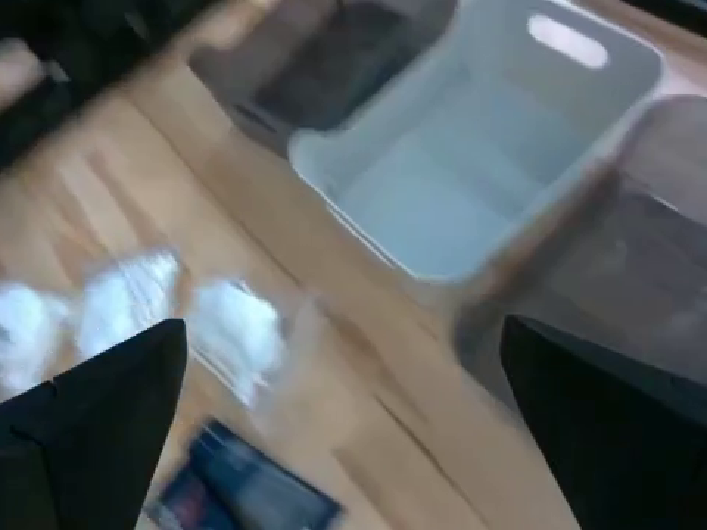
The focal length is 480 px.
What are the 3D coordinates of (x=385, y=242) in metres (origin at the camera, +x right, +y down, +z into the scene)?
(0.022, -0.017, 0.355)

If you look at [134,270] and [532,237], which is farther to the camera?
[134,270]

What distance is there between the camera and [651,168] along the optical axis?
0.30m

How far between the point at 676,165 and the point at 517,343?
0.25 metres

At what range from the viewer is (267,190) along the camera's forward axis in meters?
0.39

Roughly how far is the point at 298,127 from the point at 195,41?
0.25 meters

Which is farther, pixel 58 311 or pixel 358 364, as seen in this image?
pixel 58 311

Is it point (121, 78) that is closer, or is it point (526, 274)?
point (526, 274)

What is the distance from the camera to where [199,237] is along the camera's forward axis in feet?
1.26

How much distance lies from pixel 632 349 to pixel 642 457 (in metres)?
0.26

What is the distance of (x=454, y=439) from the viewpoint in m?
0.30

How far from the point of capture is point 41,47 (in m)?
0.42

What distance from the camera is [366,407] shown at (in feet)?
1.02

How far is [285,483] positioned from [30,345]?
0.23 m

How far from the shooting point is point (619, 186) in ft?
1.07

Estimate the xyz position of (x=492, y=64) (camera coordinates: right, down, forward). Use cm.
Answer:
(10.7, -15.6, 38.1)

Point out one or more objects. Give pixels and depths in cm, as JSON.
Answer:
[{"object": "white bundles", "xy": [128, 301], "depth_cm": 34.6}]

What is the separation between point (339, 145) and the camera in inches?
13.17
